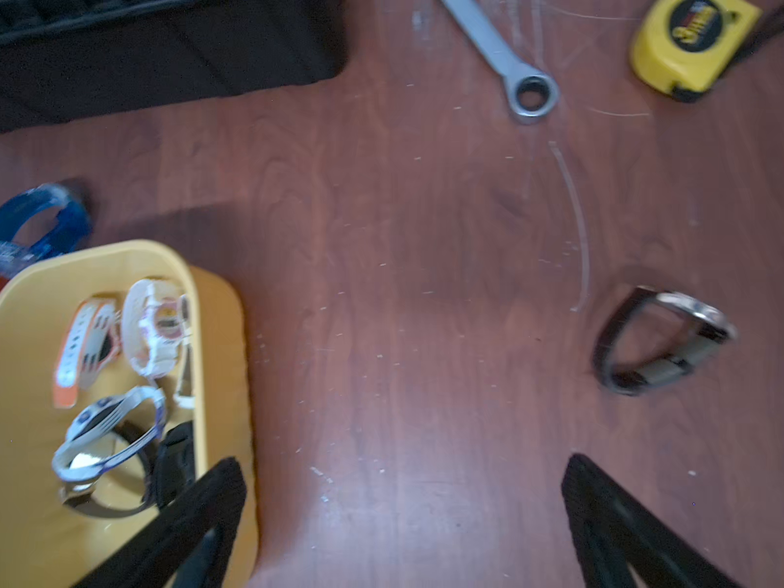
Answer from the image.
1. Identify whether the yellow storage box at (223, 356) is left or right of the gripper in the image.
left
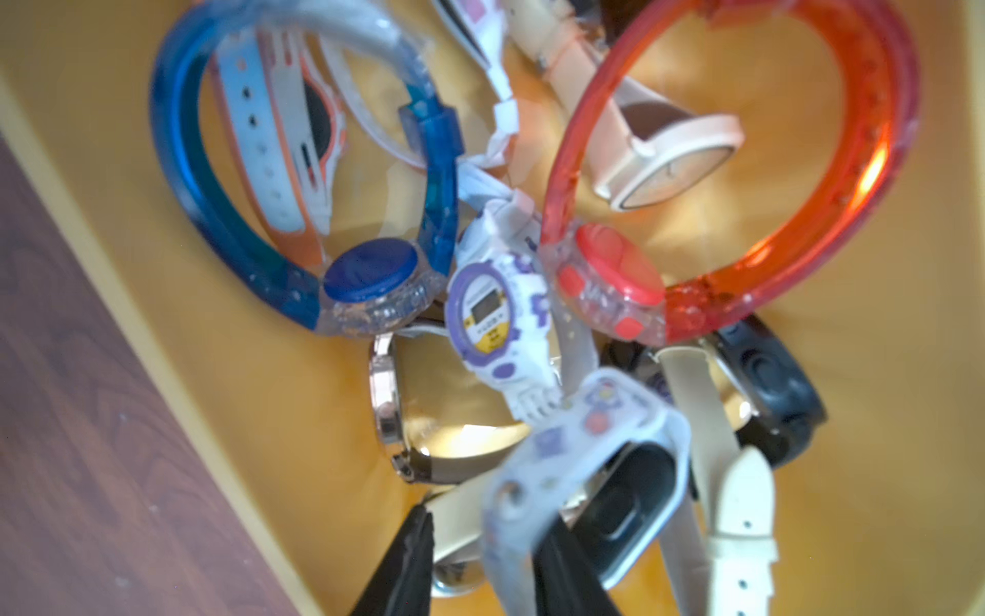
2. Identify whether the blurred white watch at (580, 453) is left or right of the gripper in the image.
right
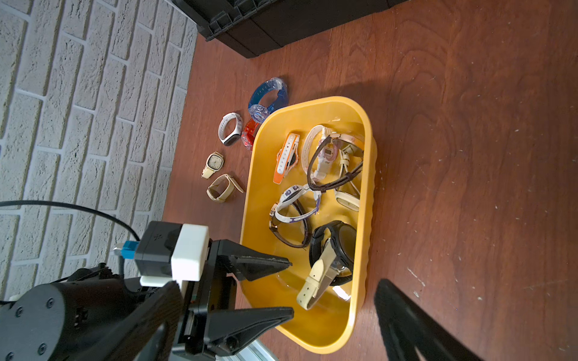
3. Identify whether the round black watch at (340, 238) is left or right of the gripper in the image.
right
